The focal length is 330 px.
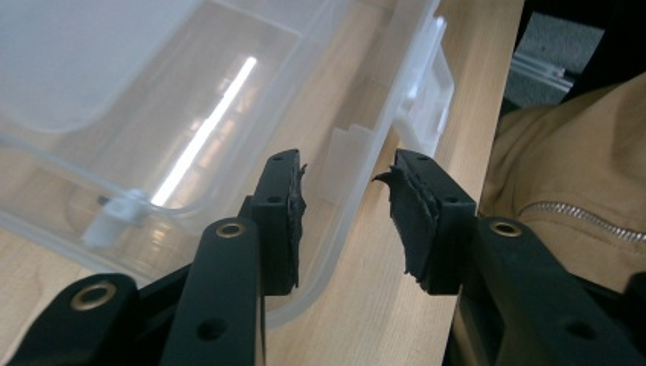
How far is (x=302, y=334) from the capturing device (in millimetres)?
209

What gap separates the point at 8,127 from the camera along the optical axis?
242 millimetres

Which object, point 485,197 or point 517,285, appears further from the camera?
point 485,197

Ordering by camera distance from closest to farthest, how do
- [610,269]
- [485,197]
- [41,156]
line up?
[610,269], [41,156], [485,197]

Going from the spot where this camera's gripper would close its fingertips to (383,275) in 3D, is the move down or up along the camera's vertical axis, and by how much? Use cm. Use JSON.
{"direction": "down", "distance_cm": 5.6}

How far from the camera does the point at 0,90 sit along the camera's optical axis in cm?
25.3

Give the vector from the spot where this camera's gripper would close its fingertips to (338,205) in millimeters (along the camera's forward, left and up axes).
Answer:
(128, -2, -9)

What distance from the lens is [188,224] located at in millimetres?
227

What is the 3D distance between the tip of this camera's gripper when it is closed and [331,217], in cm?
12.8

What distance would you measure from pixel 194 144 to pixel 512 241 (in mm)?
231

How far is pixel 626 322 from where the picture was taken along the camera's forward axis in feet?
0.20

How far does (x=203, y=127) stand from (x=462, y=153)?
8.28 inches

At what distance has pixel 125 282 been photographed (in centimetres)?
6.1

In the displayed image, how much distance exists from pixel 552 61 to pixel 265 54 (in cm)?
136.2

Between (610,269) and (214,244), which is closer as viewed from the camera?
(214,244)

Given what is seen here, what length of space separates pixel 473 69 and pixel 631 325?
29.7cm

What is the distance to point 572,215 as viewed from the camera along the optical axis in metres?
0.22

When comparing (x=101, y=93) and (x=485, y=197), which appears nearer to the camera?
(x=101, y=93)

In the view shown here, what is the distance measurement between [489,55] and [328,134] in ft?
0.62

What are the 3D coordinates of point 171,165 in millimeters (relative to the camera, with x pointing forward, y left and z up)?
(242, 111, 13)

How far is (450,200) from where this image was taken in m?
0.08

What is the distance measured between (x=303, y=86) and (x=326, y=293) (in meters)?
0.17

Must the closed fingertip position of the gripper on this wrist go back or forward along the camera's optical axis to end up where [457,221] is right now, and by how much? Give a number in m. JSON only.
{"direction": "back", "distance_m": 0.034}

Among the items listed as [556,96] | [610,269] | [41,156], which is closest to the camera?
[610,269]

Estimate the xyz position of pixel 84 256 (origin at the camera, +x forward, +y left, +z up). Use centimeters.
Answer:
(21.2, 15.5, -4.8)

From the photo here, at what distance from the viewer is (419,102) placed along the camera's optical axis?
0.19 meters

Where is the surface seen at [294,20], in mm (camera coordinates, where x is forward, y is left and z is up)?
(311, 27, 153)
